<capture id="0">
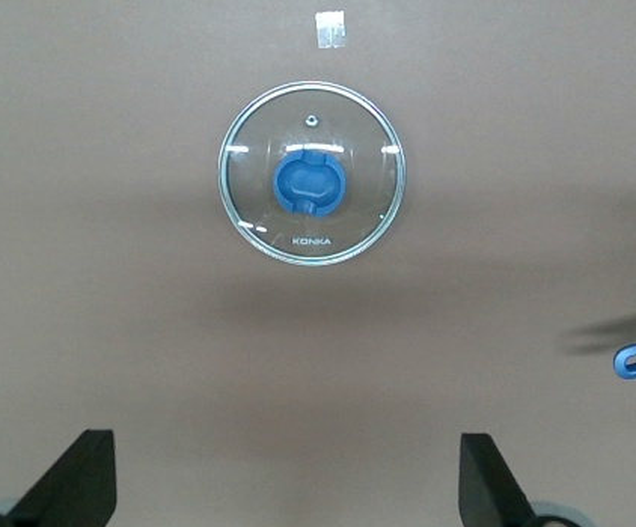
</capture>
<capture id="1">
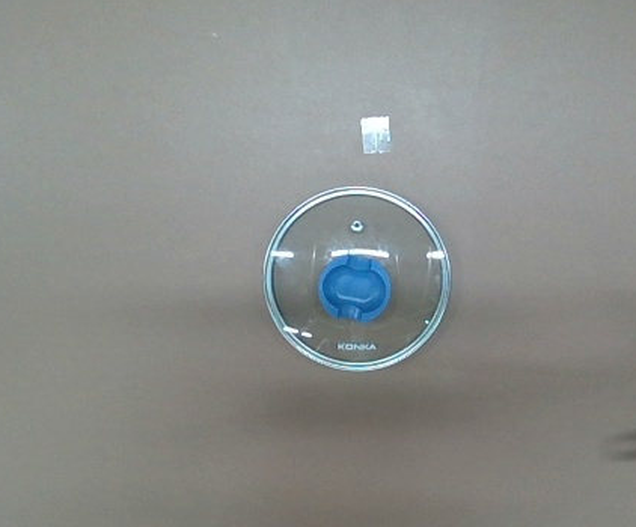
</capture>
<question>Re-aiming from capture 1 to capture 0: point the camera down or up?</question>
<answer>down</answer>
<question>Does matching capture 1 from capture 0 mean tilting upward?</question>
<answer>yes</answer>
